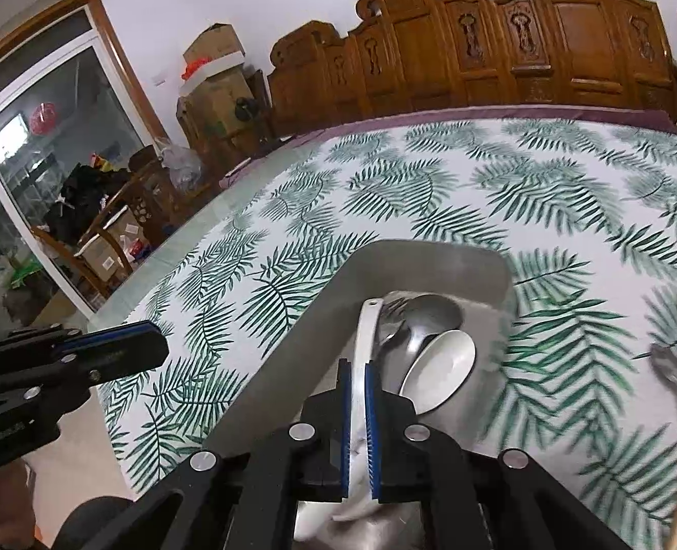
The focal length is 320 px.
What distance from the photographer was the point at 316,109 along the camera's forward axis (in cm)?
160.4

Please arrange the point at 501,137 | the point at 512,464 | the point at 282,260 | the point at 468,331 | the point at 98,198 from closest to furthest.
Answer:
the point at 512,464 → the point at 468,331 → the point at 282,260 → the point at 501,137 → the point at 98,198

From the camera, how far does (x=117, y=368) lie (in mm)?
107

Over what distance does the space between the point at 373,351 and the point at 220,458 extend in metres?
0.14

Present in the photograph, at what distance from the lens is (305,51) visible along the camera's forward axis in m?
1.44

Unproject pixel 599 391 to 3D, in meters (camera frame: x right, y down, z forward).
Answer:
(0.155, 0.067, 0.130)

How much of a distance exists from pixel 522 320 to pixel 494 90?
1169 mm

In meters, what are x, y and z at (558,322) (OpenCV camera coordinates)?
(0.153, 0.031, 0.179)

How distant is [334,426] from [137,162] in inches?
52.13

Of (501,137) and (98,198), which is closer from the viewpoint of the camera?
(501,137)

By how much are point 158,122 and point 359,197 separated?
2101mm

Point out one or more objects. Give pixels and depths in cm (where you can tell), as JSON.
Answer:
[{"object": "metal spoon", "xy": [670, 372]}, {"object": "white spoon", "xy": [368, 326], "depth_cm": 21.6}, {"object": "steel tray", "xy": [281, 372], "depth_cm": 19.7}]

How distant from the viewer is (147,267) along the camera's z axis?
67.6 cm

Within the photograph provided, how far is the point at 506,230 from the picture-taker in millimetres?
272

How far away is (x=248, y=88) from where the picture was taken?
5.778ft

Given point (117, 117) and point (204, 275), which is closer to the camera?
point (204, 275)

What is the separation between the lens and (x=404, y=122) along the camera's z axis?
44.69 inches

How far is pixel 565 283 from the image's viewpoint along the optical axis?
199 mm
